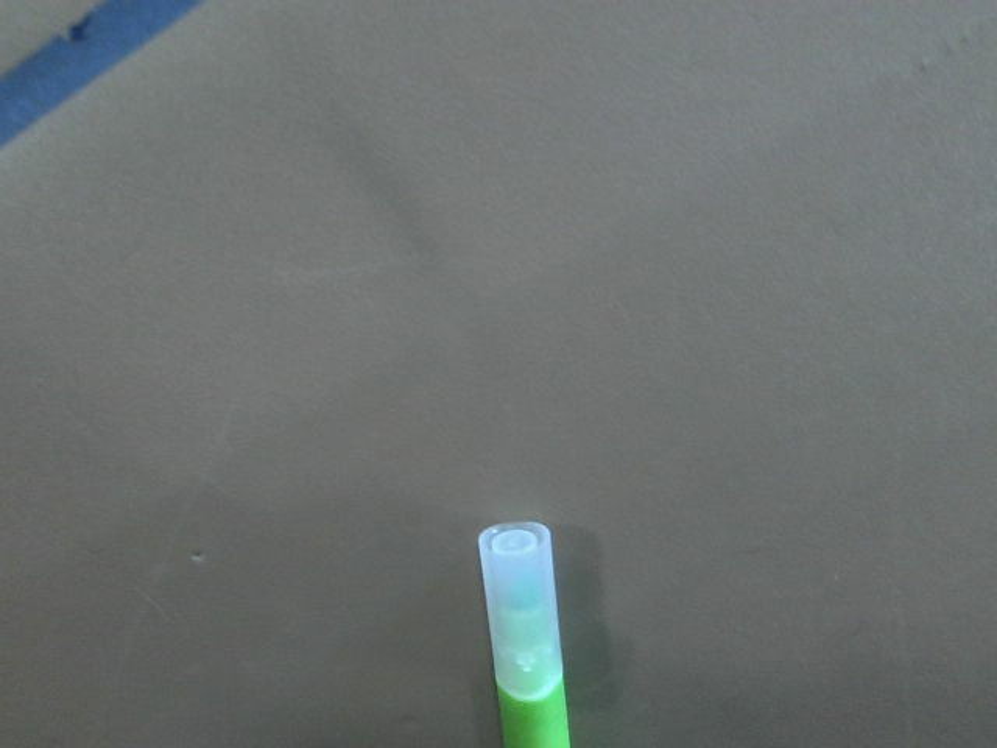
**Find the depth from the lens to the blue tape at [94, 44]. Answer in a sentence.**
The camera sees the blue tape at [94, 44] at a depth of 13.4 centimetres.

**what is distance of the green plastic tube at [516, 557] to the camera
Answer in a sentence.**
The green plastic tube at [516, 557] is at a depth of 14.9 centimetres.

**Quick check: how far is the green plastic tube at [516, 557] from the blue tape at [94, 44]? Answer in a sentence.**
The distance from the green plastic tube at [516, 557] to the blue tape at [94, 44] is 12.7 centimetres.

